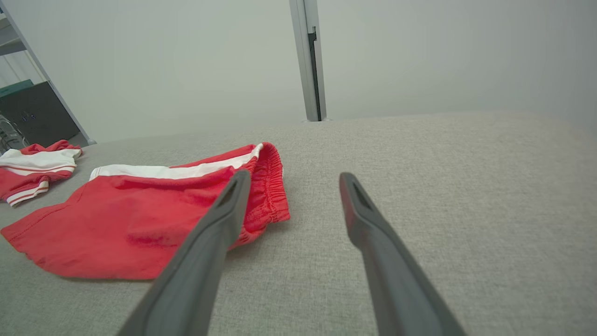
**What's the camera depth reading for pixel (482, 284), in mm? Reply in plain English.**
Roughly 151 mm from the viewpoint.

**Pixel (61, 296) is how far from pixel (438, 224), in mm? Reply in plain English.**
That's roughly 345 mm.

**How far away from the viewer does pixel (110, 16) sit, in mm? Reply in plain English.**
About 649 mm.

**Which is nearer to us in this shot, pixel (208, 184) or pixel (68, 133)? Reply in plain English.**
pixel (208, 184)

**Along the viewing direction, how far away is pixel (478, 227), in mm? Reply in plain English.**
Pixel (478, 227) sits about 185 mm away.

